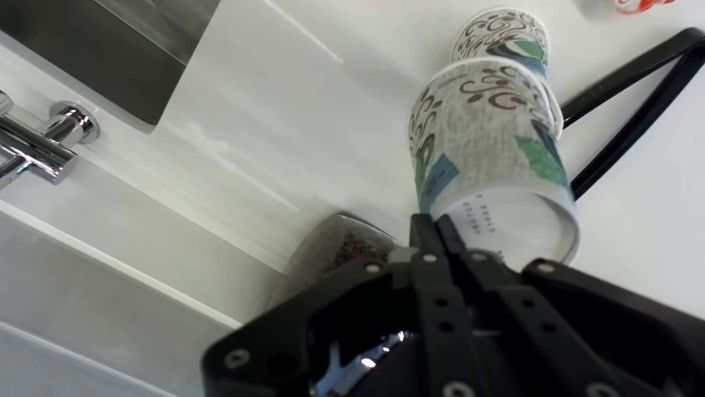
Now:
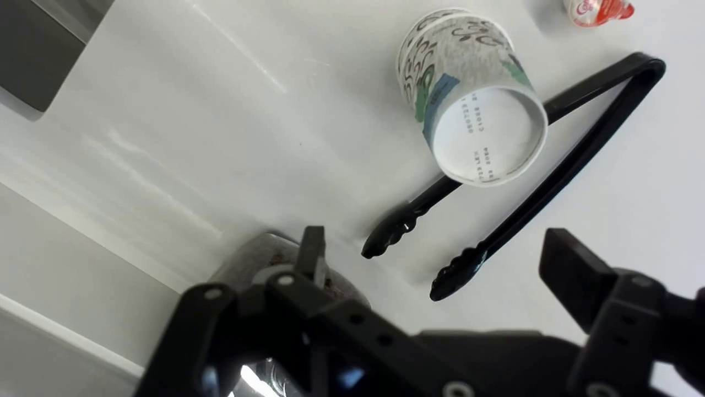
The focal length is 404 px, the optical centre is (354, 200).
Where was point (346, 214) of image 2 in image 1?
[406, 195]
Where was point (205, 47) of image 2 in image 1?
[279, 62]
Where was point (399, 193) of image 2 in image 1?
hidden
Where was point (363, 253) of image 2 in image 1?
hidden
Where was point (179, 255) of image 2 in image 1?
[266, 234]
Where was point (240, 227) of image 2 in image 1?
[315, 209]
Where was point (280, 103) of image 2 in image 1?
[344, 103]
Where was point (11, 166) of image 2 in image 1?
[133, 168]
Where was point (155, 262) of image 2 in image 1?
[247, 240]
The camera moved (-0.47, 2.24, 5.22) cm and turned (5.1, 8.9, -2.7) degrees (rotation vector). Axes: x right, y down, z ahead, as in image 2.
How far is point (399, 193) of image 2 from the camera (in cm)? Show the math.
Same point in image 1: hidden, so can't triangulate
Depth ≈ 41.1 cm
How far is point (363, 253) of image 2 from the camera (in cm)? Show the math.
Same point in image 1: hidden, so can't triangulate
Depth ≈ 42.9 cm
